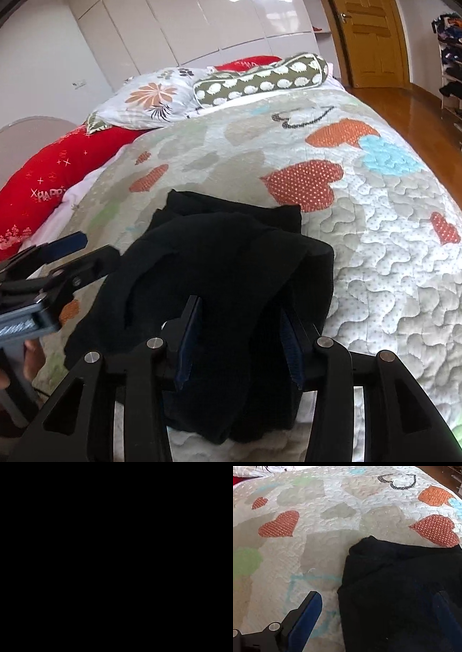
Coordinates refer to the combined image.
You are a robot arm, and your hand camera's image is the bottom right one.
The camera sees the bed at (322, 534) at a depth of 282 millimeters.
From the lens, the surface at (461, 519) is about 280 millimeters away.
Of the surface at (301, 518) and the surface at (414, 630), the one sitting further away is the surface at (301, 518).
